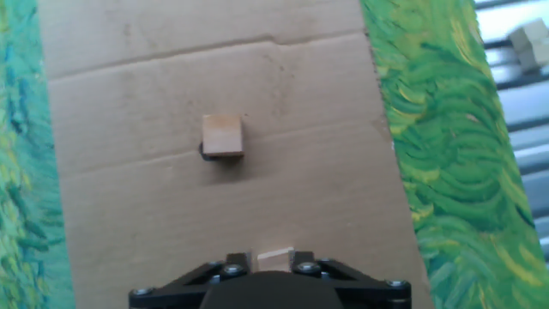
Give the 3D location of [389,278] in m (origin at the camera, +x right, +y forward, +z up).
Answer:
(0.094, 0.325, -0.106)

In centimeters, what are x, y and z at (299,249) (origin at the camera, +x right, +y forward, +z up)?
(1.9, 32.5, -8.2)

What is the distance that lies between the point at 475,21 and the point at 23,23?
1.346 ft

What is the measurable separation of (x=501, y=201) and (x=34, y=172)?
1.326ft

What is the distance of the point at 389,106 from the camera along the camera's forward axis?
347 mm

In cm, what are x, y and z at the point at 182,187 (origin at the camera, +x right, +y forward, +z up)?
(-8.1, 33.0, -3.1)

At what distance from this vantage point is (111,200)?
32.8 centimetres

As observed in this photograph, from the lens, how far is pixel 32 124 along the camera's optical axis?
1.112ft

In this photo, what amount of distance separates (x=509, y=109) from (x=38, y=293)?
0.436m

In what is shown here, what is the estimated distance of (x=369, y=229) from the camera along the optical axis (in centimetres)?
32.9

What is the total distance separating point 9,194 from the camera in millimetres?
330

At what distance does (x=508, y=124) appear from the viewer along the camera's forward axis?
34.9 cm

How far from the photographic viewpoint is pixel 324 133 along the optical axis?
338 millimetres

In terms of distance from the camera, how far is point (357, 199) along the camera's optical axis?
0.332 m

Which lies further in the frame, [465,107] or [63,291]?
[465,107]

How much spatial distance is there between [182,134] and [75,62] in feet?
0.378

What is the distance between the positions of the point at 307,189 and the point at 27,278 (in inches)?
9.65

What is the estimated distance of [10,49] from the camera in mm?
345

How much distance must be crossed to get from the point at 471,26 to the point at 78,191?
1.241ft
